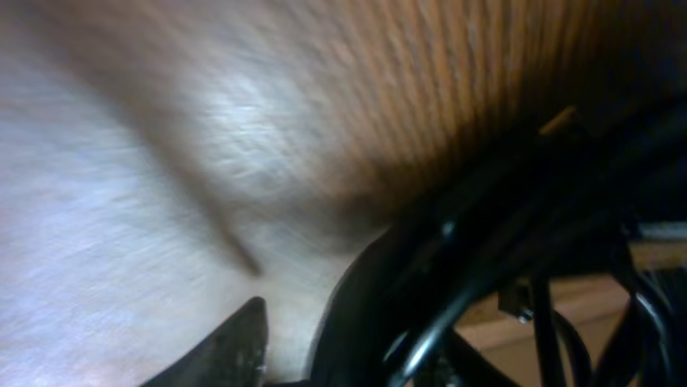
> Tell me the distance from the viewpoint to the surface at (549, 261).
Around 6.3 centimeters.
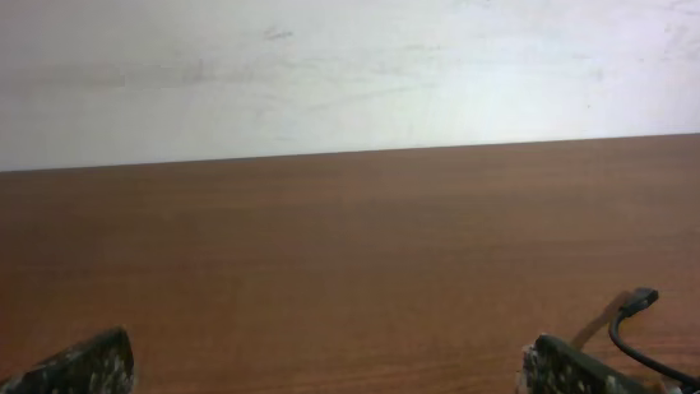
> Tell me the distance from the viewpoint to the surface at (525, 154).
Around 60.4 centimeters.
